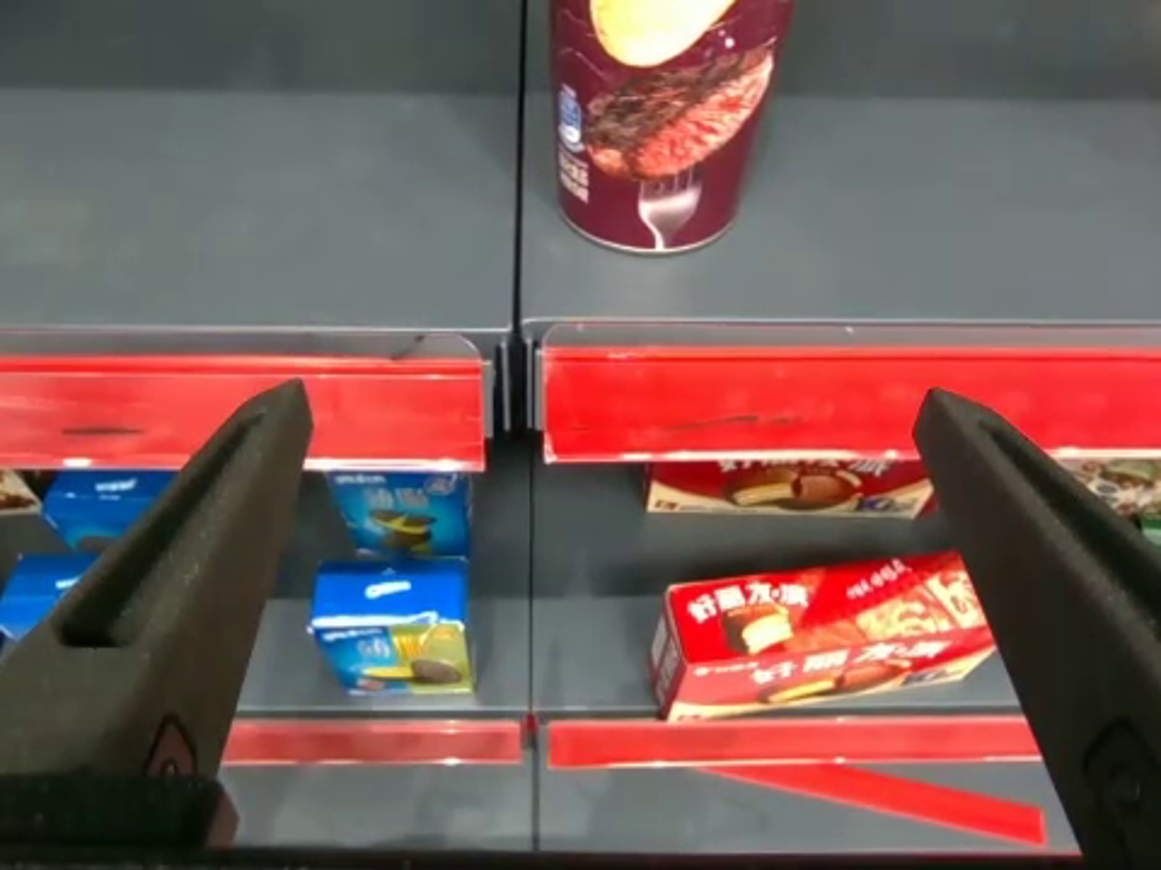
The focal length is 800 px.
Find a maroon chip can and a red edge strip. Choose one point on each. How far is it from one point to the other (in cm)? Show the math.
Maroon chip can: at (666, 109), depth ≈ 25.3 cm
Red edge strip: at (833, 395), depth ≈ 29.2 cm
Difference in the image plane ≈ 11.1 cm
Depth difference = 29.2 - 25.3 = 3.9 cm
Distance = sqrt(difference in the image plane^2 + depth difference^2) = sqrt(11.1^2 + 3.9^2) = 11.8 cm
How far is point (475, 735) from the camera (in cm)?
60.4
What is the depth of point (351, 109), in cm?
34.4
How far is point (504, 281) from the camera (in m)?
0.287
